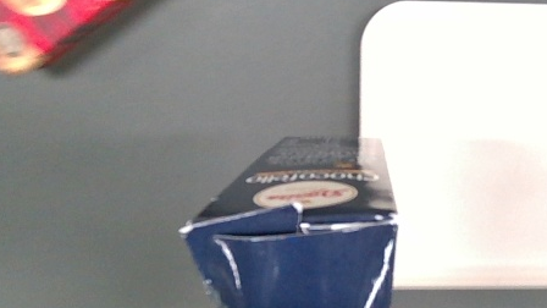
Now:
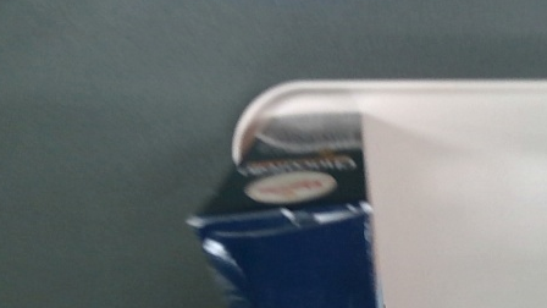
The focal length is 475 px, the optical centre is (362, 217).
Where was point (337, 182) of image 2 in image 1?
moved
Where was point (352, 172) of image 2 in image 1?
moved
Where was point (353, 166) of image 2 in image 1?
moved
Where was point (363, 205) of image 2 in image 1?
moved
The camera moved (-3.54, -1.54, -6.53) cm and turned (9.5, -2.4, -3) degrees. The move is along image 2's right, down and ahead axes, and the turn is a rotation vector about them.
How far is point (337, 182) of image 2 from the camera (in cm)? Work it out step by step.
Same point in image 1: it moved, so can't triangulate
Depth by eye ≈ 13.8 cm
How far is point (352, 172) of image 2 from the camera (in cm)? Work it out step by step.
Same point in image 1: it moved, so can't triangulate
Depth by eye ≈ 14.7 cm
